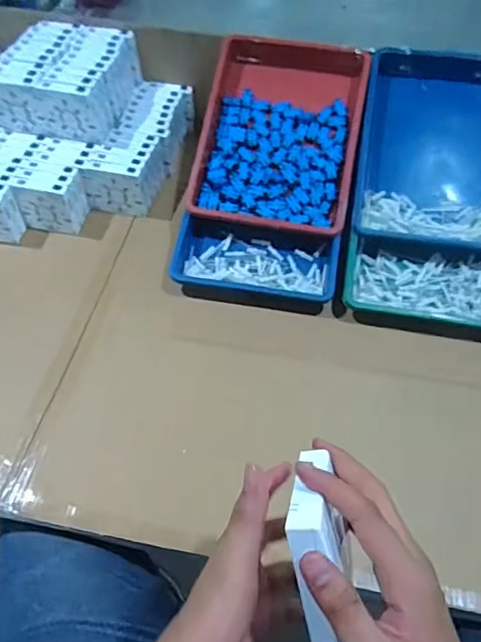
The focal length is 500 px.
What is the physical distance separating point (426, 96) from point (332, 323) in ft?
1.385

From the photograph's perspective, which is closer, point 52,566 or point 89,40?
point 52,566

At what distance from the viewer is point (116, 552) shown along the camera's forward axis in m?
0.550

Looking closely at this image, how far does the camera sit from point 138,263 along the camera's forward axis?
775 mm

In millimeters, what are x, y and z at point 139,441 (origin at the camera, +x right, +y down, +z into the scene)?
(-124, 148, 617)

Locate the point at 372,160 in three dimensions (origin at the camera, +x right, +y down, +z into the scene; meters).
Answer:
(0.202, -0.246, 0.770)

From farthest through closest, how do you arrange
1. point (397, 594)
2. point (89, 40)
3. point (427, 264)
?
point (89, 40)
point (427, 264)
point (397, 594)

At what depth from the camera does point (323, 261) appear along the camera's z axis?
2.469ft

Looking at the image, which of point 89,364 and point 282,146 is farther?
point 282,146

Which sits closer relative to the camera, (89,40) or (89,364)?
(89,364)

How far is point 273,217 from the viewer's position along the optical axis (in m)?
0.755

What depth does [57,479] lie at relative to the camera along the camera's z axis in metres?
0.586

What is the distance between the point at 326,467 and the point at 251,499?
0.066m

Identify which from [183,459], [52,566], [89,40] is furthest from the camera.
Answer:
[89,40]

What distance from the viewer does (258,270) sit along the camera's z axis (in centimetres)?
74.9

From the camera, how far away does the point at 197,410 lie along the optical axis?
0.634 m

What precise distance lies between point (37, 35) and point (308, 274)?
613mm

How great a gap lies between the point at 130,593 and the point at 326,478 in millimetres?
311

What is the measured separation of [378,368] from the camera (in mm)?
640

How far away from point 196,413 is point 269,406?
3.66 inches

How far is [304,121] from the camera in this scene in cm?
79.7

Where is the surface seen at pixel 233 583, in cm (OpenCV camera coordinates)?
(-0.4, 15.2, 29.1)

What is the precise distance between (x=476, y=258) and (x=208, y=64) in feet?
1.824
